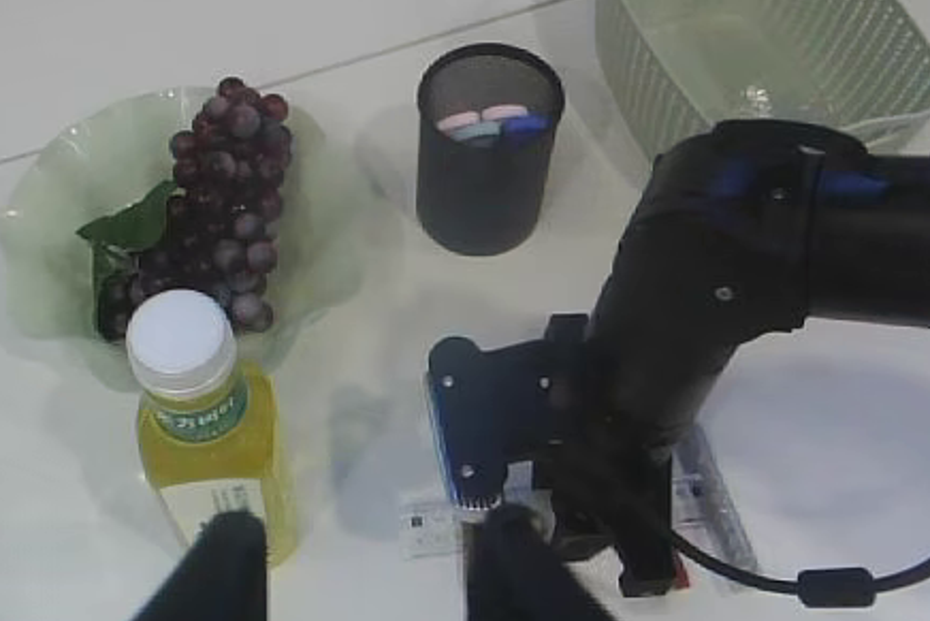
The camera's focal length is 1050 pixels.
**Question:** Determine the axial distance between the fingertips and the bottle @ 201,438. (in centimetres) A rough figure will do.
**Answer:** 28 cm.

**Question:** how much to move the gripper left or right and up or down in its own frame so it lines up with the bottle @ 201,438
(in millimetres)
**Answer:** Left: 65 mm, then down: 133 mm.

